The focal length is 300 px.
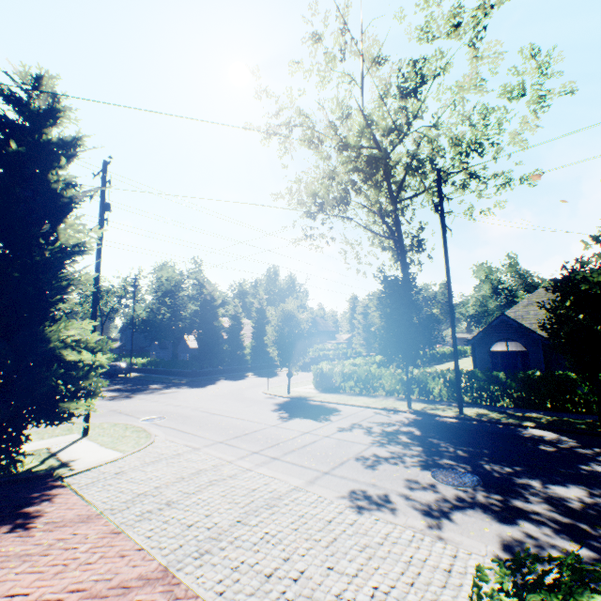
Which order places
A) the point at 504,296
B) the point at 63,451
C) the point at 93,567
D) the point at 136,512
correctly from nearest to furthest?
1. the point at 93,567
2. the point at 136,512
3. the point at 63,451
4. the point at 504,296

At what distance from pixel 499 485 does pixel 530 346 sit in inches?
741

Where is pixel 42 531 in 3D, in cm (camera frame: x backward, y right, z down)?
(-557, -477, 427)

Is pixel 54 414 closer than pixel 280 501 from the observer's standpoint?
No

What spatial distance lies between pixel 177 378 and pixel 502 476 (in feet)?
98.0

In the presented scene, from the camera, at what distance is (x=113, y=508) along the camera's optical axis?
21.5 ft

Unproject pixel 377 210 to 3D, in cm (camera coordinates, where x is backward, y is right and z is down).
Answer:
(-2628, 678, -784)

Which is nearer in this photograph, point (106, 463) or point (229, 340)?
point (106, 463)

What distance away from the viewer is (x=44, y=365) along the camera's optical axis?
28.3ft

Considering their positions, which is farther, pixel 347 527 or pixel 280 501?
pixel 280 501

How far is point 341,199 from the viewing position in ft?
78.1

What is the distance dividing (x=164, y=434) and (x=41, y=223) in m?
8.58

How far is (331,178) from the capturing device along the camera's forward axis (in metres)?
22.9

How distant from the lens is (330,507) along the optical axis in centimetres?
633

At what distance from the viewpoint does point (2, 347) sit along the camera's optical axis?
7703 millimetres

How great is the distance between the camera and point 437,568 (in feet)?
15.0

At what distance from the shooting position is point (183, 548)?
17.0 feet

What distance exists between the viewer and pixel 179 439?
1120 centimetres

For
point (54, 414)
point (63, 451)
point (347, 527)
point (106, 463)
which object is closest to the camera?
point (347, 527)

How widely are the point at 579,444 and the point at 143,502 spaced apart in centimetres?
1301

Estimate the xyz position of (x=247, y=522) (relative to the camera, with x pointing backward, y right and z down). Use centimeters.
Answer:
(-584, -103, 432)

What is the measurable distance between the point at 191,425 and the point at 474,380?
561 inches

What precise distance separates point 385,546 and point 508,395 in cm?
1318
